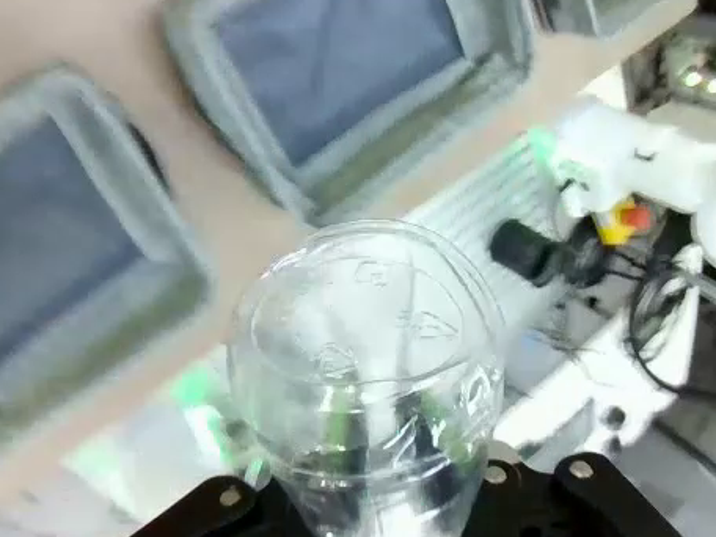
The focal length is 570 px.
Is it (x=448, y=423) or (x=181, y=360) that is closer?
(x=448, y=423)

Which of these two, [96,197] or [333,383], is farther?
[96,197]

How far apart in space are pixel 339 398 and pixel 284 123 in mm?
403

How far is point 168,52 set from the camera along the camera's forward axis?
1.332 feet

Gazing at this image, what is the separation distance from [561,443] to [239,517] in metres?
1.20

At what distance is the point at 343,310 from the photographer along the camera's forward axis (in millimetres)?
115

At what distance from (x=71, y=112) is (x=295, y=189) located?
0.19 metres

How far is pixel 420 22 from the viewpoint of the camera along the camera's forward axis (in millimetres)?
500

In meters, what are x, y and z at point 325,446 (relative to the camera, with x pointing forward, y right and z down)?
(0.102, -0.006, 0.033)

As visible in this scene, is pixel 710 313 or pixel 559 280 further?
pixel 710 313

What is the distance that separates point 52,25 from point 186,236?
0.626ft

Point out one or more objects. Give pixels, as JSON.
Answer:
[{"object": "clear plastic bottle", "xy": [366, 349]}]

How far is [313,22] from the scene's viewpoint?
0.45m

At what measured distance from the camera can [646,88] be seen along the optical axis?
7.146 ft

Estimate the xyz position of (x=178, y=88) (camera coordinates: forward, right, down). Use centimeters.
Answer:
(42.3, -14.3, -14.3)

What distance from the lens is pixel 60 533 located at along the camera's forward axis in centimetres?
162.4

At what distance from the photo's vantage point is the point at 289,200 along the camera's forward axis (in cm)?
42.7

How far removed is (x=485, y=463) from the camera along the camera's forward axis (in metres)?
0.11
